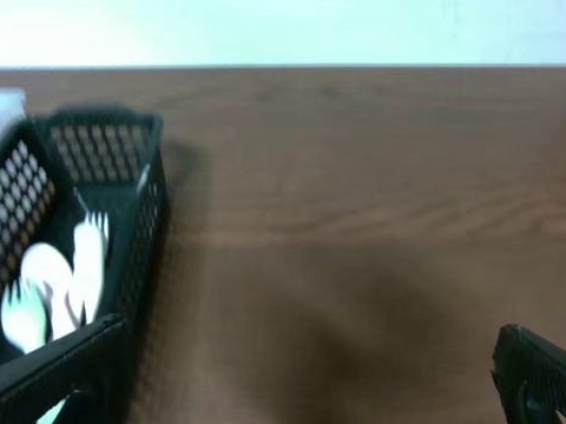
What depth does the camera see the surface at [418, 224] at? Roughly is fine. That's 37 cm.
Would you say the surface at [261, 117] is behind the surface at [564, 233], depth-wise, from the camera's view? yes
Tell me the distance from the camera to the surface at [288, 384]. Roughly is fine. Maybe 27 cm.
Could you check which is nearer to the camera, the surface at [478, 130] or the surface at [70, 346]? The surface at [70, 346] is in front.
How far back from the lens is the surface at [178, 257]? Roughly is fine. 35 cm, roughly.
